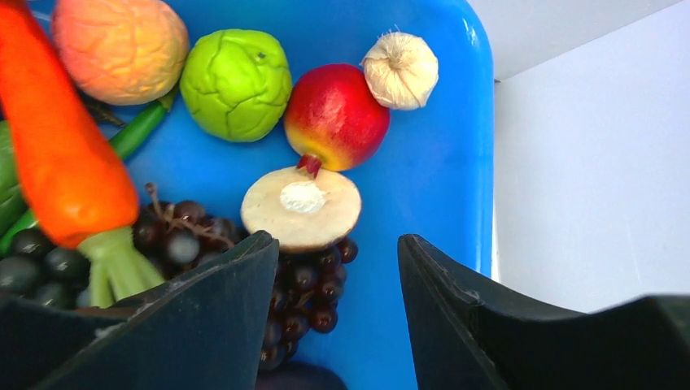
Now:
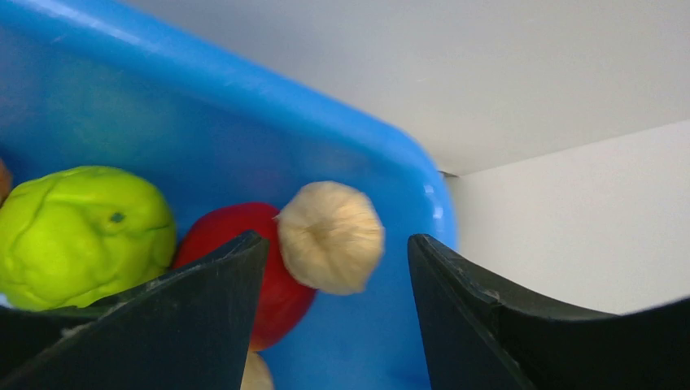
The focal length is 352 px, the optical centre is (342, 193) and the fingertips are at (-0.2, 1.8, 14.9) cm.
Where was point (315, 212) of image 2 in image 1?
[390, 47]
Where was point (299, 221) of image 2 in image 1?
[378, 56]
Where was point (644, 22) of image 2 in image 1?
out of view
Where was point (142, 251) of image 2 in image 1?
[278, 78]
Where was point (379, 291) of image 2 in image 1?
[436, 108]
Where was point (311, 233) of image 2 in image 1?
[388, 63]
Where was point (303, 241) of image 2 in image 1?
[382, 69]
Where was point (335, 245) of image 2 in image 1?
[405, 67]
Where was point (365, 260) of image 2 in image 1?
[426, 77]
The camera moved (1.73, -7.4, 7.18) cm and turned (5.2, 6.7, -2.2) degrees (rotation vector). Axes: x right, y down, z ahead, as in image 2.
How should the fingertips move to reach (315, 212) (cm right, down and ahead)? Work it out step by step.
In image 1: (390, 47)
Lens distortion: small
With the camera's turn undone = (390, 47) rotated by (-5.2, -6.7, 2.2) degrees = (352, 85)
Disparity in y = 85 - 212 = -127 px
Pixels from centre = 85 - 193 = -108 px
Depth = (focal length * move down - pixels from centre * move ahead) / disparity = (352 * (-7.4) - (-108) * 7.18) / (-127) = (-2604.8 - (-775.44)) / (-127) = -1829.36 / (-127) = 14.4 cm
Right of the camera = (x - centre x) * depth / focal length = (315 - 342) * 14.4 / 352 = -1.1 cm
Down from the camera = (y - centre y) * depth / focal length = (212 - 193) * 14.4 / 352 = 0.8 cm
From the fingertips = (right, down, depth) - fingertips = (-1.1, 0.8, 14.4) - (-0.2, 1.8, 14.9) = (-0.9, -1.0, -0.5) cm
Is that point where the fingertips would close? maybe
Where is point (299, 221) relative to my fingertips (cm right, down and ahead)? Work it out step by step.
In image 1: (378, 56)
Lens distortion: small
With the camera's turn undone = (378, 56) rotated by (-5.2, -6.7, 2.2) degrees = (341, 93)
Disparity in y = 93 - 221 = -128 px
Pixels from centre = 93 - 193 = -100 px
Depth = (focal length * move down - pixels from centre * move ahead) / disparity = (352 * (-7.4) - (-100) * 7.18) / (-128) = (-2604.8 - (-718)) / (-128) = -1886.8 / (-128) = 14.7 cm
Right of the camera = (x - centre x) * depth / focal length = (299 - 342) * 14.7 / 352 = -1.8 cm
Down from the camera = (y - centre y) * depth / focal length = (221 - 193) * 14.7 / 352 = 1.2 cm
From the fingertips = (right, down, depth) - fingertips = (-1.8, 1.2, 14.7) - (-0.2, 1.8, 14.9) = (-1.6, -0.6, -0.2) cm
Is that point where the fingertips would close? yes
